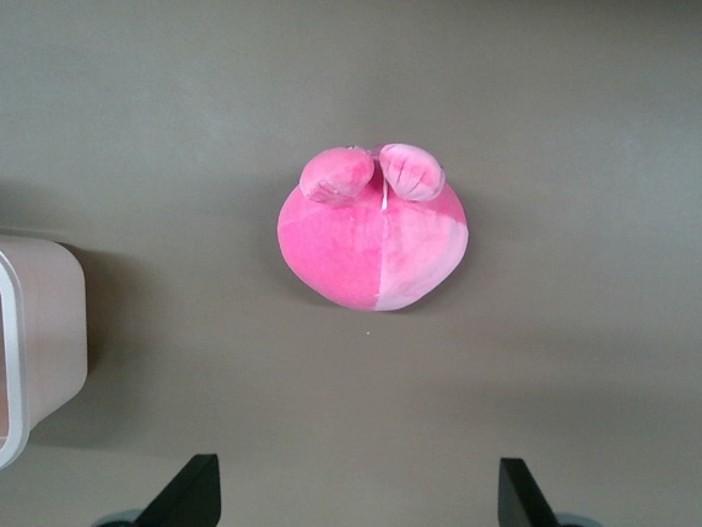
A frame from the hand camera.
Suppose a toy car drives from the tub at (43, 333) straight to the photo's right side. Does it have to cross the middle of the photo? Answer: yes
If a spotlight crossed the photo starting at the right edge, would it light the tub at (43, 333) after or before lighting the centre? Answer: after
